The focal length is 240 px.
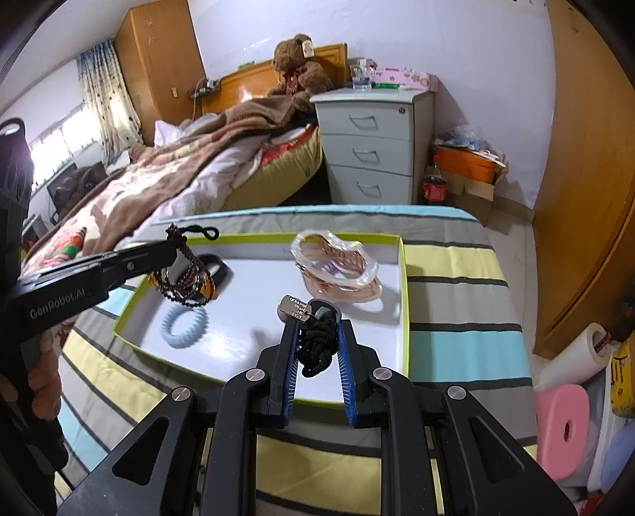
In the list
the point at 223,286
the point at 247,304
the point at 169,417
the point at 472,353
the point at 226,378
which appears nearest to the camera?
the point at 169,417

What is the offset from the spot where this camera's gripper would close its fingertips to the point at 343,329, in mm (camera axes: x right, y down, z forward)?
(11, -9, -23)

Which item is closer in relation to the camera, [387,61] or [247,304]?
[247,304]

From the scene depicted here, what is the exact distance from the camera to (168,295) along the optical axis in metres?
0.146

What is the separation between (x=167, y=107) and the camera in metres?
1.446

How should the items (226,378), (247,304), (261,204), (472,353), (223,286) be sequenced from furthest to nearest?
1. (261,204)
2. (223,286)
3. (247,304)
4. (226,378)
5. (472,353)

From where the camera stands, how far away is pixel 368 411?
0.062 m

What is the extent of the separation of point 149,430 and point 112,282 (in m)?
0.086

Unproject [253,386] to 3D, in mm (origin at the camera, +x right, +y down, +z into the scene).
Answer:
(-20, 38, 69)

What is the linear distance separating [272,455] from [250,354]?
0.086 meters

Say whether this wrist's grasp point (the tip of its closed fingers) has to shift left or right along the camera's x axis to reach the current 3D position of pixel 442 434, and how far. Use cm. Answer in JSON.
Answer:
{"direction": "right", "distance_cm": 3.7}

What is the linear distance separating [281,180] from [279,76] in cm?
93.2

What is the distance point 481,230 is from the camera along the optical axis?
9.75 inches

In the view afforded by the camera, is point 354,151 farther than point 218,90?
No

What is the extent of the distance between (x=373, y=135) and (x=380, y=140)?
1.16 inches

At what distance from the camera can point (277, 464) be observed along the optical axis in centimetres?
12.5

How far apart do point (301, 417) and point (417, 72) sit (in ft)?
3.901

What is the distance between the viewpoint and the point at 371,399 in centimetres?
6.8

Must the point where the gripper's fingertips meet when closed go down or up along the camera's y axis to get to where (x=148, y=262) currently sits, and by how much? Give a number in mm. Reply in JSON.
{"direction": "up", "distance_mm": 39}

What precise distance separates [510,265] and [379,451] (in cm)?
101.1

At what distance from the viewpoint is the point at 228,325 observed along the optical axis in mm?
213

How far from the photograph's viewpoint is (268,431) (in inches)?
5.66

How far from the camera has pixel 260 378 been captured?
7.2 centimetres

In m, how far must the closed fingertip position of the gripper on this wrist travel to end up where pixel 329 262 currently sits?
0.083

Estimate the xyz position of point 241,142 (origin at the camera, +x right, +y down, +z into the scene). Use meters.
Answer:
(-0.269, -0.451, 0.776)

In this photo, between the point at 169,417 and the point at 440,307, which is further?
the point at 440,307

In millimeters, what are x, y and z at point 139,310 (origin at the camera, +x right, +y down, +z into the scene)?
(-204, 50, 226)
